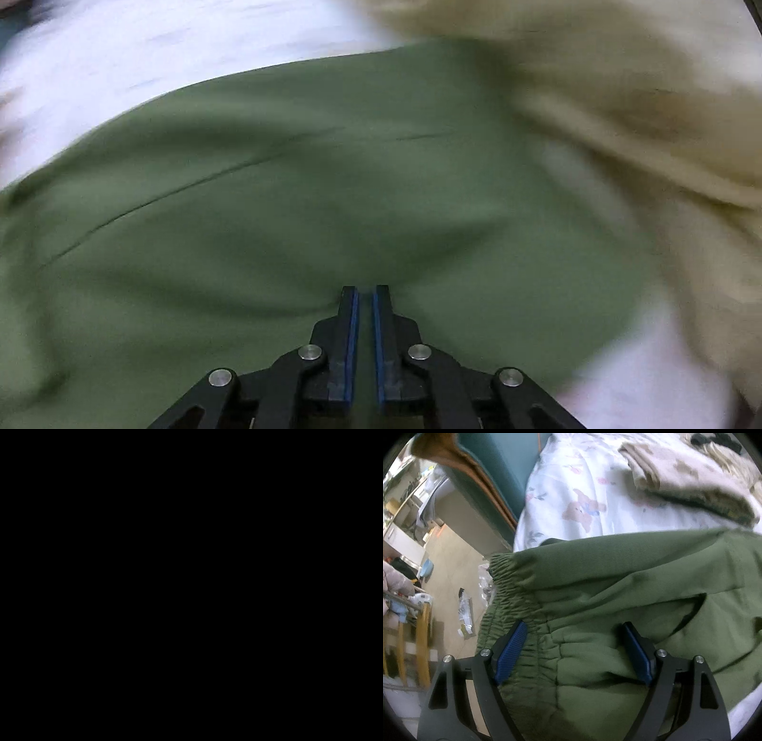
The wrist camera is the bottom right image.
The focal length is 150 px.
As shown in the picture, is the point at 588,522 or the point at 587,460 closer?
the point at 588,522

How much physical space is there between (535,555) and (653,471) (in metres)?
0.175

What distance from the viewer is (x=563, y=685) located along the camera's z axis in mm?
89

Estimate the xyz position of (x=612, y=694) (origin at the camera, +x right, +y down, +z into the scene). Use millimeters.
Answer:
(28, 76, 78)

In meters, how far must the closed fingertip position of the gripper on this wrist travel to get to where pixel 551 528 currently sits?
0.104

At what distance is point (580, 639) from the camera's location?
0.106m

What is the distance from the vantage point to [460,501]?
0.935 ft

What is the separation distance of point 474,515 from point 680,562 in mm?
539

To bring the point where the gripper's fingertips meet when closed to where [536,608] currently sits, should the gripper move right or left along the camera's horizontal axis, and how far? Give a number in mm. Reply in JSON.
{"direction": "left", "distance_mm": 30}

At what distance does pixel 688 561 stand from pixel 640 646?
0.265 ft

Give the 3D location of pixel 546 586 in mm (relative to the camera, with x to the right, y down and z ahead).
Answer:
(-20, 0, 107)

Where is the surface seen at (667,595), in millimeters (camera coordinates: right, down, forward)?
(73, 8, 95)

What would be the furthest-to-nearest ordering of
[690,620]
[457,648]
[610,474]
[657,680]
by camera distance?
[457,648], [610,474], [690,620], [657,680]

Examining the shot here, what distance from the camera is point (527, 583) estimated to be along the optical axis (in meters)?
0.110

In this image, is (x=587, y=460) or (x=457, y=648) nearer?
(x=587, y=460)

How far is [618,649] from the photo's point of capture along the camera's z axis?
100 mm

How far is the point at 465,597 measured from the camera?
28.69 inches

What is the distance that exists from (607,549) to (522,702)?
13.3 cm

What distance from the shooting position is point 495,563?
0.122 meters

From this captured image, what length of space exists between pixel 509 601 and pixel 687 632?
0.516 ft

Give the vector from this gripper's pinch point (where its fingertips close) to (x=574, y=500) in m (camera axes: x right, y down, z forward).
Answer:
(0.002, -0.141, 0.029)

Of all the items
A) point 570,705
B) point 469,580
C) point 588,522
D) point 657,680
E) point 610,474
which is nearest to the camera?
point 657,680

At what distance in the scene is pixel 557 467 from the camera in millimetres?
185

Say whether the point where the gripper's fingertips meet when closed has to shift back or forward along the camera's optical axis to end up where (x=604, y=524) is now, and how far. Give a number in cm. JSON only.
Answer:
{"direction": "forward", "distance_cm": 2.5}

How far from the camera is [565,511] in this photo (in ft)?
0.516

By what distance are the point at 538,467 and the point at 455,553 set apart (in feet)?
4.086

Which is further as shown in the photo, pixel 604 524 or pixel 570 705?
pixel 604 524
